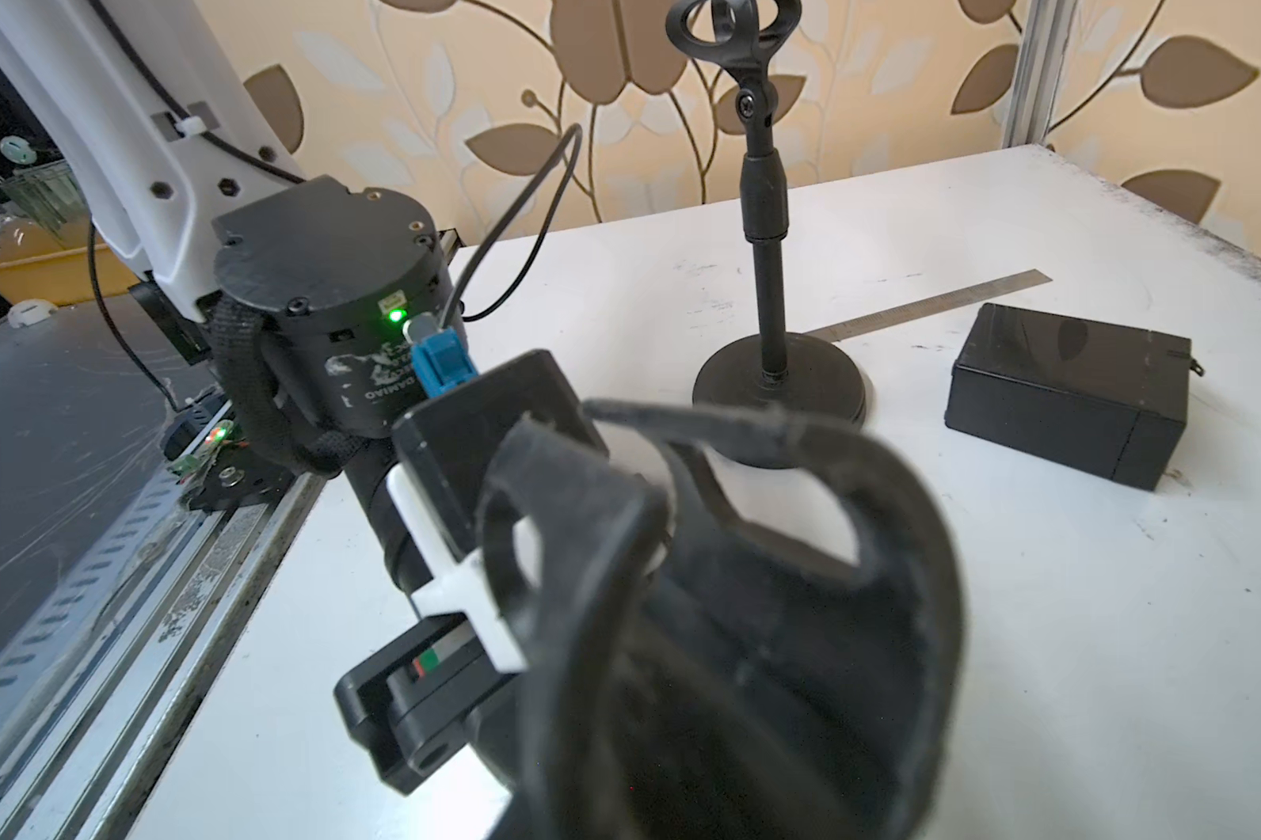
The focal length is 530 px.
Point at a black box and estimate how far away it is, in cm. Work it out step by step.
Pixel: (1068, 391)
Opposite edges: (1054, 462), (1086, 319)
Apparent size = √((1086 - 1054)² + (462 - 319)²) = 147 px
True size ≈ 8.0 cm
Distance = focal length · true size / apparent size = 530 · 8.0 / 147 = 28.8 cm
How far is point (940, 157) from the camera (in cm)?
66.8
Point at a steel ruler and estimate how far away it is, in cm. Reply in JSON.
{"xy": [927, 309], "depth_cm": 41.2}
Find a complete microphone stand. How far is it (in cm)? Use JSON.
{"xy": [771, 275], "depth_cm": 31.0}
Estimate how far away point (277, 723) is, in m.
0.251
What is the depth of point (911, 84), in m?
0.620
